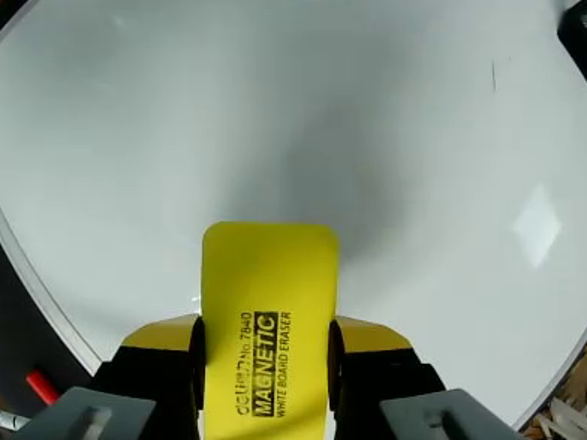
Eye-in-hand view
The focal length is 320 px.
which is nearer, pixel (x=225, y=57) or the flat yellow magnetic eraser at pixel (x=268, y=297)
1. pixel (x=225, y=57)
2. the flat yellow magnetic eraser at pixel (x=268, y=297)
2
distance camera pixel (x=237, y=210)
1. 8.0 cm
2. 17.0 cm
2
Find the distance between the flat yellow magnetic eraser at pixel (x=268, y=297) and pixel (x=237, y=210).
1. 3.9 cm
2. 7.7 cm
2
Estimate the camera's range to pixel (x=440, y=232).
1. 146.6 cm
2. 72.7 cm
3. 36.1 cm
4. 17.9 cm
4
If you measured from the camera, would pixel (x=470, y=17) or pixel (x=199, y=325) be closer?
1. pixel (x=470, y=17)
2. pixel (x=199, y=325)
2
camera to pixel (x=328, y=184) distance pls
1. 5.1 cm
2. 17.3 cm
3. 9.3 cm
2
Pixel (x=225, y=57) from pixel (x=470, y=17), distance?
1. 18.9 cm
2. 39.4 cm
1
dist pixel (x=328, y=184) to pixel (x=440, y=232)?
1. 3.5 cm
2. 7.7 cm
2
